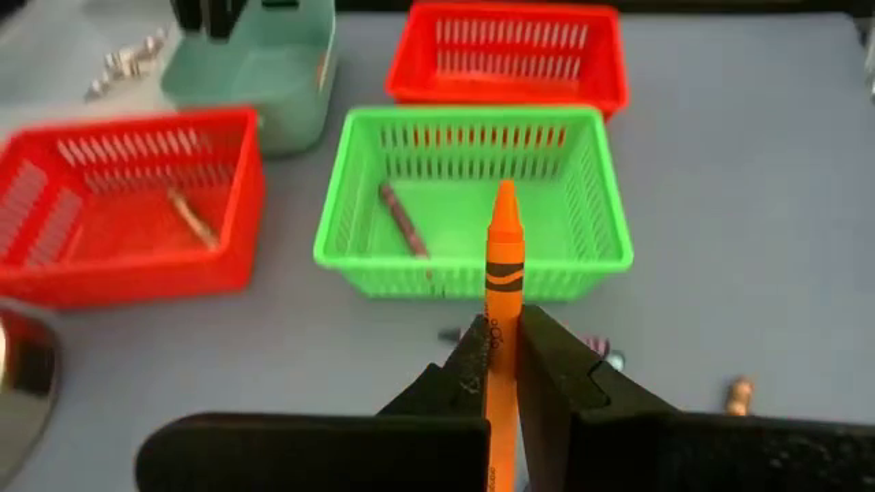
Hey, can you tell me if the green basket near (442, 149) is wider than 0.26 meters?
A. No
B. Yes
=> A
In the image, to move the orange crayon to the green basket near (442, 149), is the direction down or up?
A. down
B. up
=> B
camera-relative depth of the green basket near (442, 149) versus the orange crayon: farther or closer?
A. farther
B. closer
=> A
